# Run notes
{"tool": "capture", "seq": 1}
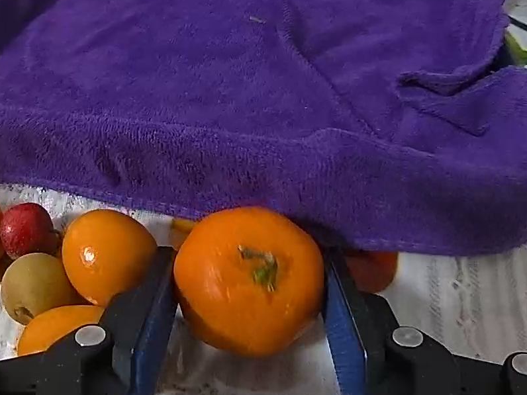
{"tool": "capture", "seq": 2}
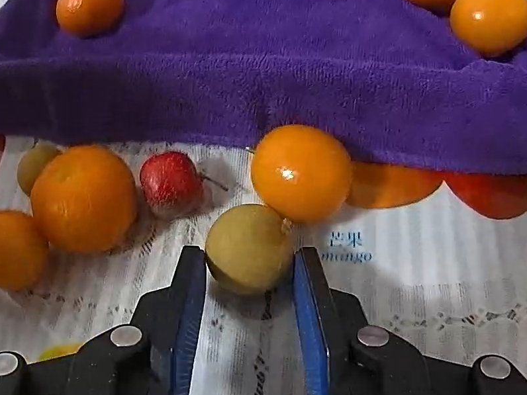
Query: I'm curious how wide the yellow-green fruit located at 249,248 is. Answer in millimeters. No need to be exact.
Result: 25 millimetres
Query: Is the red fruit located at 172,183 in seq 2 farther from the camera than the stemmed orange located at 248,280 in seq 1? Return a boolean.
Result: true
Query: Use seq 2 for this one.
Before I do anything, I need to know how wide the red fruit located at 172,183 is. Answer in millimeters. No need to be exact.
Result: 21 millimetres
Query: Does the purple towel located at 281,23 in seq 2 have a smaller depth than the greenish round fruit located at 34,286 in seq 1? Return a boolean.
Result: false
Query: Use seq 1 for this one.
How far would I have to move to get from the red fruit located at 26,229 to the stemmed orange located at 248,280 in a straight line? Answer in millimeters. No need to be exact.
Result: 88 millimetres
